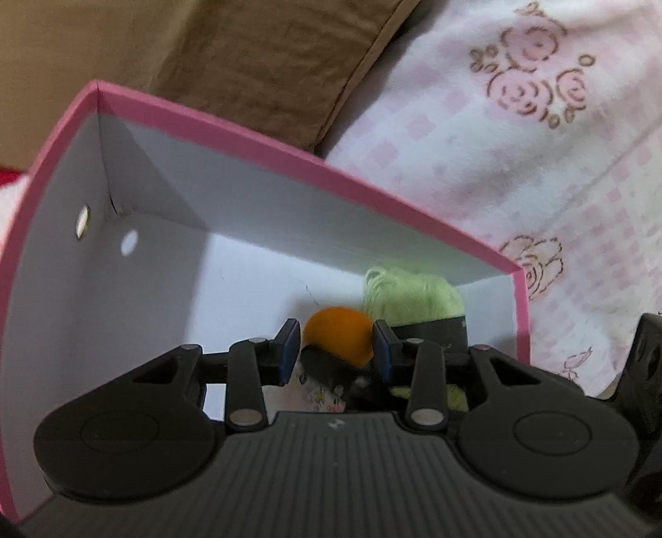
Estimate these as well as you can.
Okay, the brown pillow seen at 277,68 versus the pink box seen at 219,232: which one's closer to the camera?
brown pillow
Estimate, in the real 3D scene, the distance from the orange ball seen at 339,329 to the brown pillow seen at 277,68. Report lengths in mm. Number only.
131
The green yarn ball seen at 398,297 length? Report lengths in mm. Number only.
73
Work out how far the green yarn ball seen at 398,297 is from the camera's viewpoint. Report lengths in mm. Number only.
203
